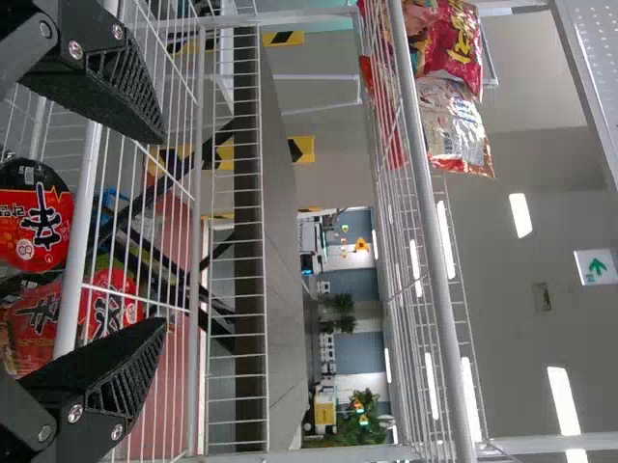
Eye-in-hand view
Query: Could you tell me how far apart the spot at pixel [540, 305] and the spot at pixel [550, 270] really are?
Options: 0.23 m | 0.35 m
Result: 0.23 m
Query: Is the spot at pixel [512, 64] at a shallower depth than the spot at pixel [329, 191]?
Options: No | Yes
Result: Yes
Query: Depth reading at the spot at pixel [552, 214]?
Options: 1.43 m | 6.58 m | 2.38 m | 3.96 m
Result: 2.38 m
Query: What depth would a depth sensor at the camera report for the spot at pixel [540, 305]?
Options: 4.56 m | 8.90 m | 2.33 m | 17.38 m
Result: 2.33 m
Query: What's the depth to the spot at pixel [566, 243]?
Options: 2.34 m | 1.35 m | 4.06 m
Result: 2.34 m
